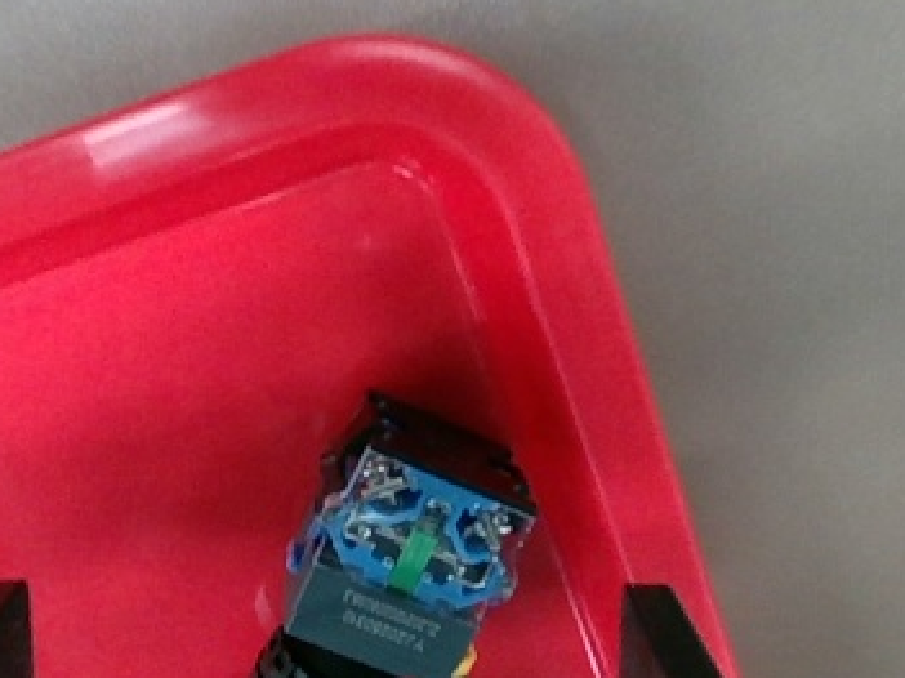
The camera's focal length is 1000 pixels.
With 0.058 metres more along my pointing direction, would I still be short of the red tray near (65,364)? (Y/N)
N.
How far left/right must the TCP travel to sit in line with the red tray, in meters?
Left 0.054 metres.
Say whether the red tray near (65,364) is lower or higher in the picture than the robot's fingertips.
Higher.
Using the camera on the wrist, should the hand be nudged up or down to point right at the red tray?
Up.
